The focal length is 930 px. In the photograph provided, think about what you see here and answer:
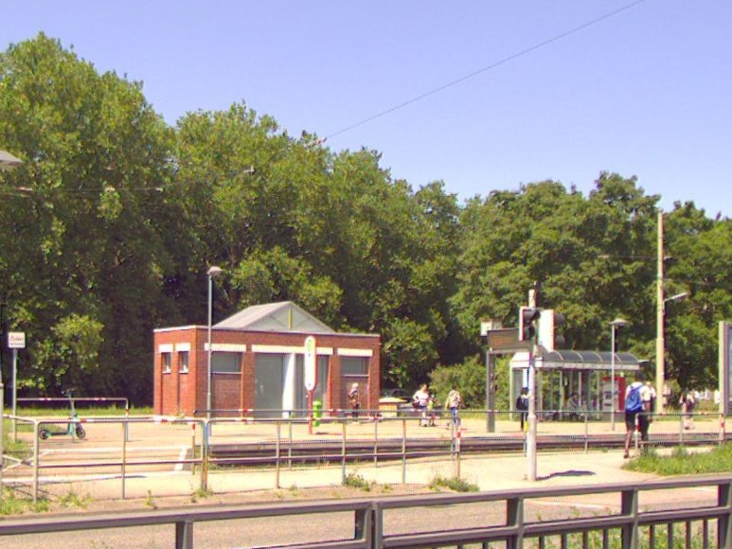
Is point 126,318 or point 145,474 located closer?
point 145,474

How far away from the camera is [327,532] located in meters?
9.58

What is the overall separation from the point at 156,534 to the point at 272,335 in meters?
25.1

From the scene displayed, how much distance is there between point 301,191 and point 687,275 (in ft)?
95.0

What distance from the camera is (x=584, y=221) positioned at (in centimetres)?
6601

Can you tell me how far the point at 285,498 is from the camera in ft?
42.0

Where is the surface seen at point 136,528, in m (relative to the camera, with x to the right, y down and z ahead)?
(-2.45, 2.63, 9.64)

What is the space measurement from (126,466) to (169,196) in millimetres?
52749

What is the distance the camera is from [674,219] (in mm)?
83259

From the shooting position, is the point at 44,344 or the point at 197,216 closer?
the point at 44,344

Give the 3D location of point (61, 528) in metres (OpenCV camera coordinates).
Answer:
(-3.28, 2.63, 9.56)

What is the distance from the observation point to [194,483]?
12.5 metres

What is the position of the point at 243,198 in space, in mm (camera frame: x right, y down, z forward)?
(-9086, -5402, 69125)

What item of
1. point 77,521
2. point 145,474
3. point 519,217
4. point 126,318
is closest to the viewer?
point 77,521

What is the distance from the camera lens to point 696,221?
8385 cm

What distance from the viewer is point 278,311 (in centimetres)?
3478

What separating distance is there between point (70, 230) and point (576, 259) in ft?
112

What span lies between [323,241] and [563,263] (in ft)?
56.3

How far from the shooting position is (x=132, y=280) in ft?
211

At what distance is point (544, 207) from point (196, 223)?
2533cm

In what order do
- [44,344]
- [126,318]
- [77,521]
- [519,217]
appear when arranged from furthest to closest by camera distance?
[519,217], [126,318], [44,344], [77,521]

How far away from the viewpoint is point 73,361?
5253 cm

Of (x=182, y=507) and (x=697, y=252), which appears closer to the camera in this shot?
(x=182, y=507)
